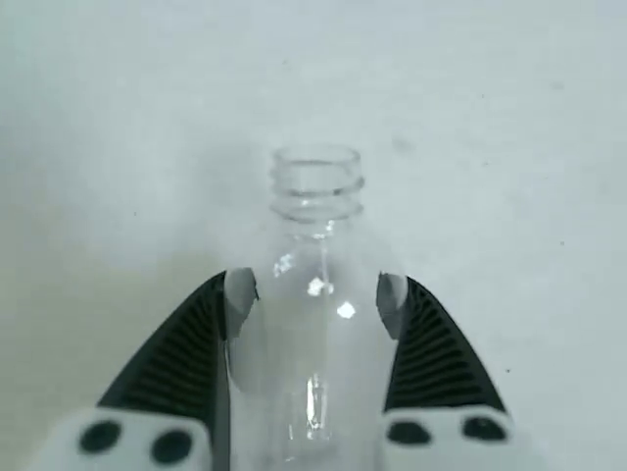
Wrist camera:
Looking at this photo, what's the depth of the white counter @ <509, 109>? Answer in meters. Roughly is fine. about 0.14 meters
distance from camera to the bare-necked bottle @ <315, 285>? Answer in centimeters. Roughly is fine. about 14 centimeters
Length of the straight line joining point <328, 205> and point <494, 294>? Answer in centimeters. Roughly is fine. about 7 centimeters
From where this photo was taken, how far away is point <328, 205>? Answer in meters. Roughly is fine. about 0.14 meters
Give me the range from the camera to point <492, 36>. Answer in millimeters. about 139 millimeters
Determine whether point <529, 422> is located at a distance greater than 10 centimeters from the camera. yes
